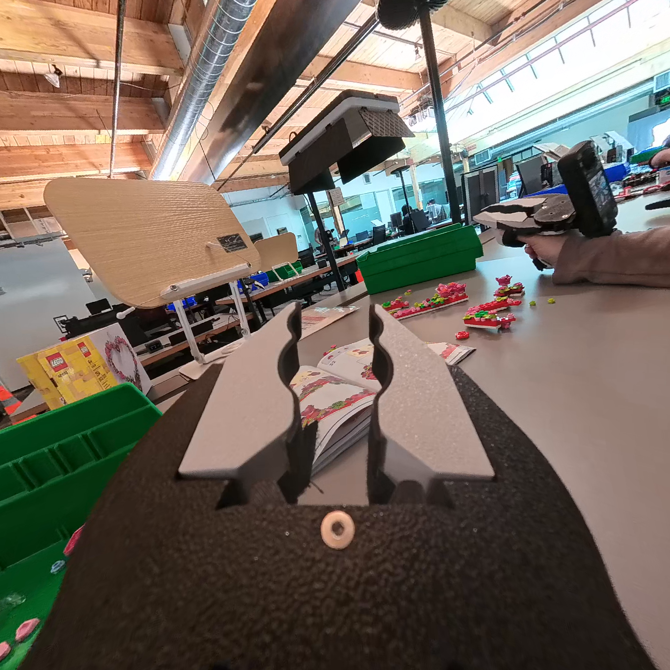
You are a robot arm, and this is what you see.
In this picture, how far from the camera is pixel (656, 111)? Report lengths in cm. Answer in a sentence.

I'd estimate 445.4 cm.

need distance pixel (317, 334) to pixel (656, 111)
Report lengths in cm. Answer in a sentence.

That's roughly 734.1 cm.

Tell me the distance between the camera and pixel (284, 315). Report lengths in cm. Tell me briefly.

11.9 cm, roughly.

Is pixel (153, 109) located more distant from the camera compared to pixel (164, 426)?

yep

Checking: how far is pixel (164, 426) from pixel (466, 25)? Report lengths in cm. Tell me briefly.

Somewhere around 646.7 cm.

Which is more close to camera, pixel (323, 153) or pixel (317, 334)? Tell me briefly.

Pixel (317, 334), by the look of it.

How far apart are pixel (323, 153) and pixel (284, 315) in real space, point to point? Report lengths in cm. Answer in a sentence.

It's about 68.1 cm.

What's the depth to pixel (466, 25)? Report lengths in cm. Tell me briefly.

Roughly 416.0 cm from the viewpoint.

